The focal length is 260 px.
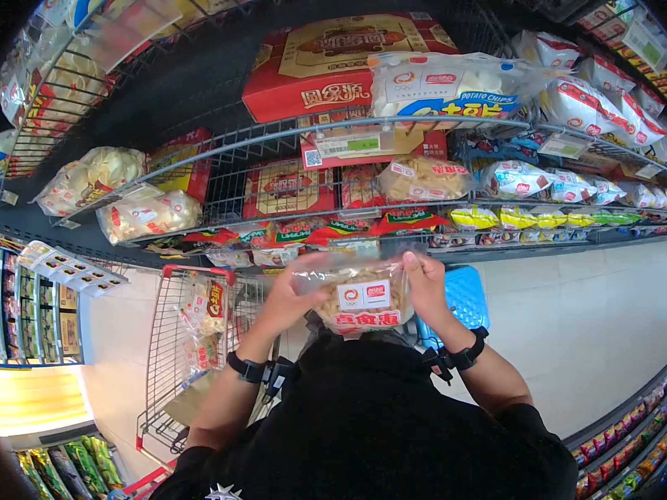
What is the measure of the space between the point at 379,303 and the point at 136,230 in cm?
79.3

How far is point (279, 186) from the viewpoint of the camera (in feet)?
3.424

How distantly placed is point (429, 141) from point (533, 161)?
0.394 metres

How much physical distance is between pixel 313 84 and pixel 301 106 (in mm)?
53

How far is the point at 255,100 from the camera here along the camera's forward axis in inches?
14.39

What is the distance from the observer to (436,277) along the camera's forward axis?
343mm

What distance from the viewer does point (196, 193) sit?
74.4cm

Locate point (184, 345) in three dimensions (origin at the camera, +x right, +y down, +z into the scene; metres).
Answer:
(-0.674, 0.423, 0.950)

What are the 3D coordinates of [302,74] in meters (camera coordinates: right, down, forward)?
(-0.052, -0.286, 0.343)

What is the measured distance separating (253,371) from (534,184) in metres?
0.687

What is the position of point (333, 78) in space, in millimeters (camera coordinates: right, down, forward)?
(-3, -268, 335)

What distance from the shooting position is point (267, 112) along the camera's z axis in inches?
15.59

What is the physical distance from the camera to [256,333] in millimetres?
361

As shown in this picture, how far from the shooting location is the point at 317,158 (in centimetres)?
64.6

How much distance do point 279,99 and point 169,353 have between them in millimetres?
1098

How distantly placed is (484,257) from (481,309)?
0.370 m

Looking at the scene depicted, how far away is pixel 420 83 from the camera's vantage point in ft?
0.680

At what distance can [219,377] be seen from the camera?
36.5 cm
